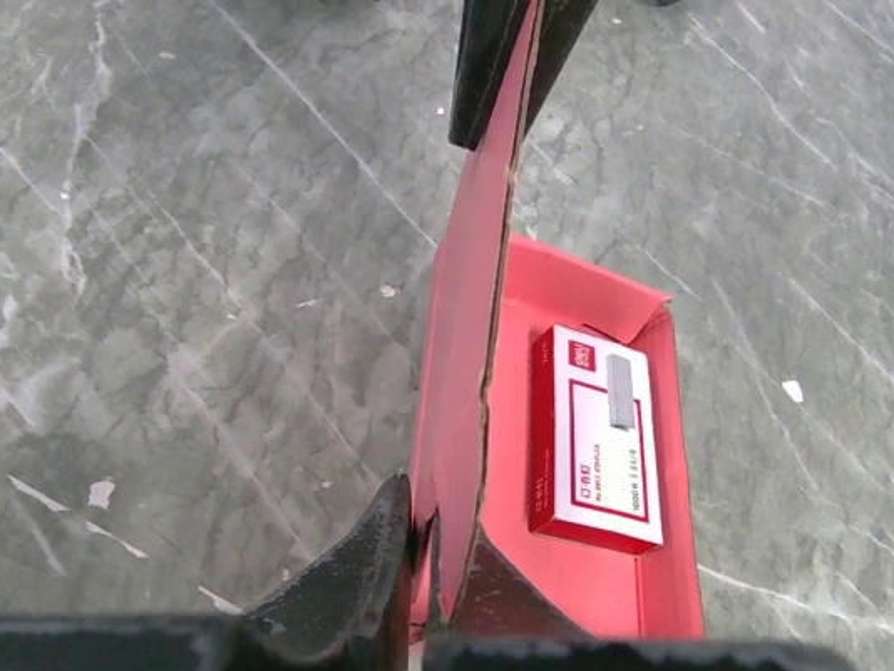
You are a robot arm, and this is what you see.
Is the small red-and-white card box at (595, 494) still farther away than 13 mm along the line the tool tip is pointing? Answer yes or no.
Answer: Yes.
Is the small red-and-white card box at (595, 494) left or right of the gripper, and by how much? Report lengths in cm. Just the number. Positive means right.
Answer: 4.5
